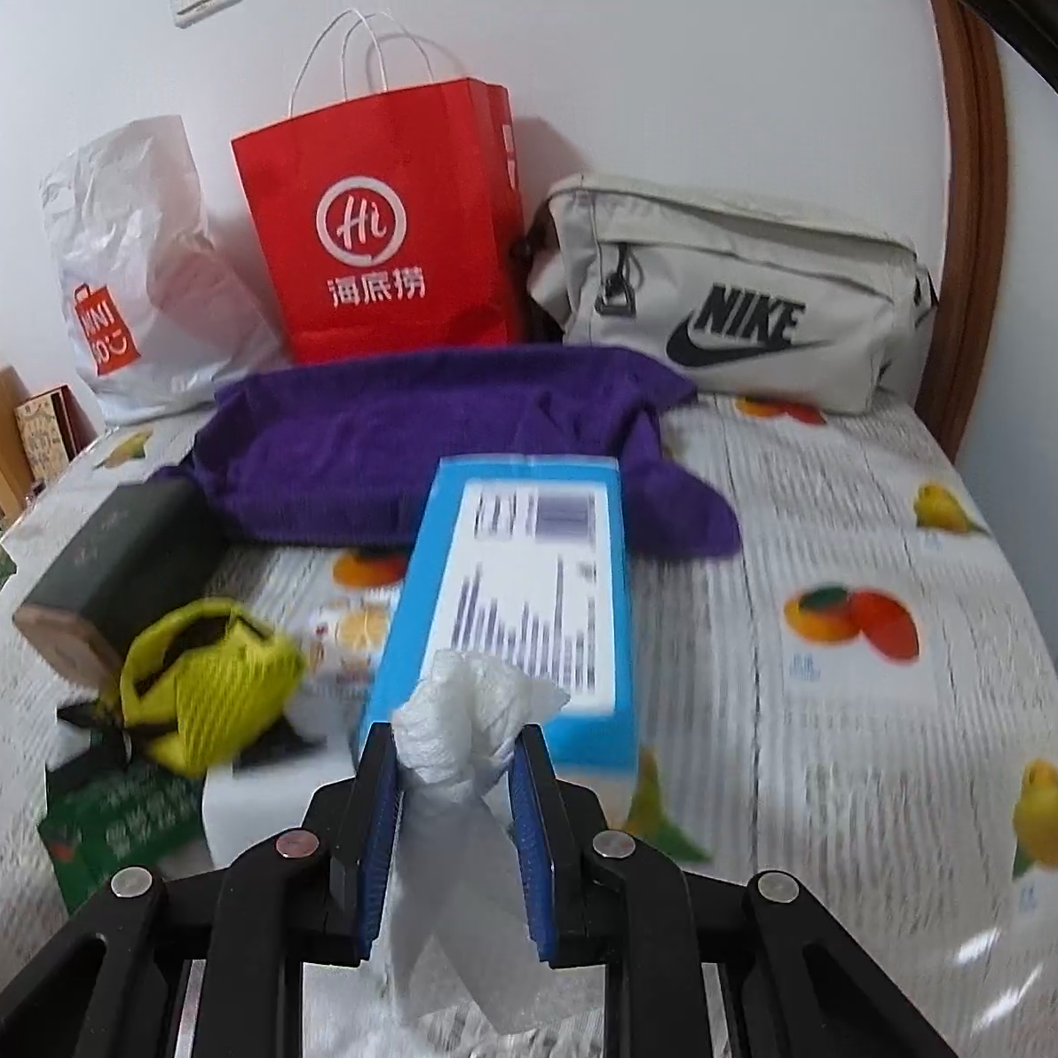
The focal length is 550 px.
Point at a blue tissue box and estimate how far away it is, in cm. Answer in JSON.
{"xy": [520, 552], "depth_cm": 21.2}
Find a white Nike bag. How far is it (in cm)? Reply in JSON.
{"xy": [756, 296], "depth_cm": 33.1}
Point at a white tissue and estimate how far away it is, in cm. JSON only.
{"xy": [455, 920], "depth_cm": 9.8}
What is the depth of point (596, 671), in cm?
17.3
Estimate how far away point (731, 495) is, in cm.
31.4
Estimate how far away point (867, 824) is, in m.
0.164
